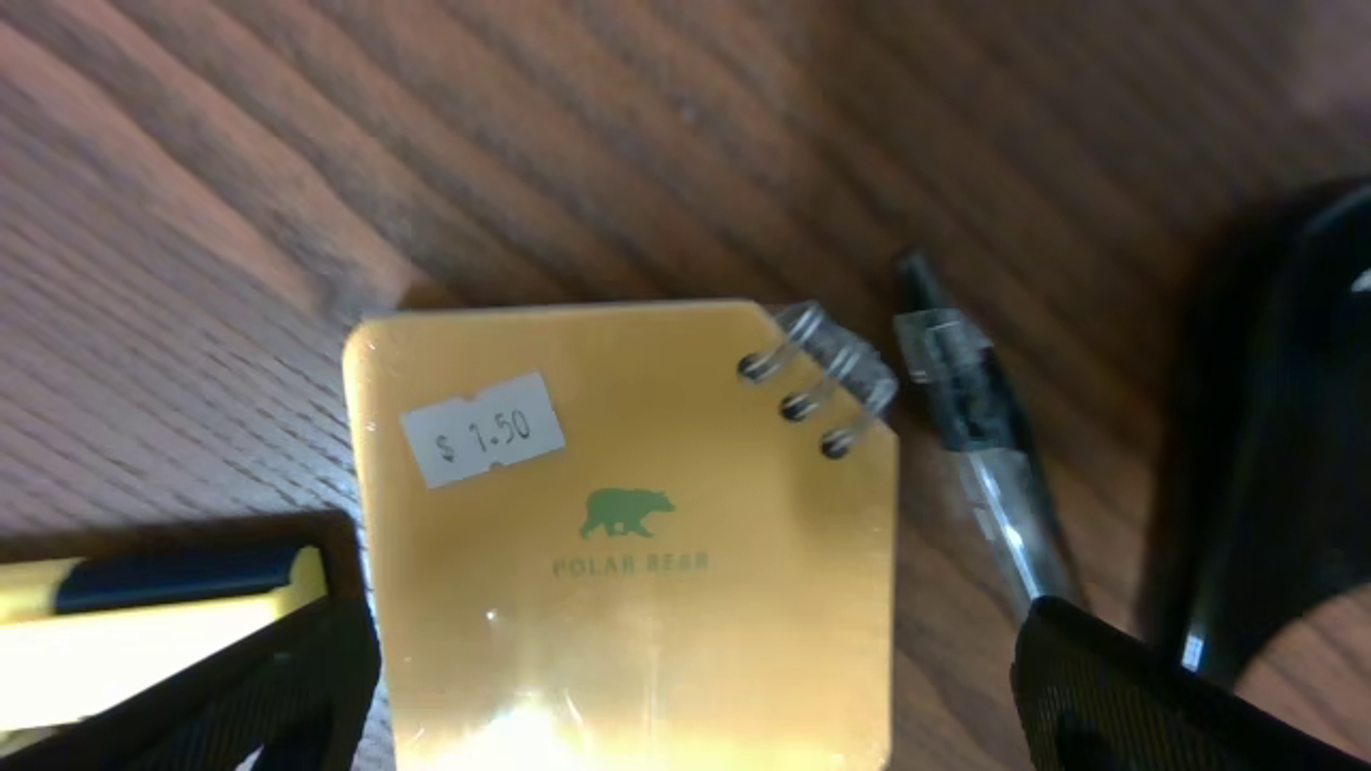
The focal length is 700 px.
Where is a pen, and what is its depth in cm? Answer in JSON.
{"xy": [945, 345], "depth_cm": 10.8}
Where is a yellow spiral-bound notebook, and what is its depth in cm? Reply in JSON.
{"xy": [630, 527], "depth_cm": 10.5}
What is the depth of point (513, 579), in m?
0.105
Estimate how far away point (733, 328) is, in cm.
10.1
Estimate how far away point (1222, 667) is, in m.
0.116
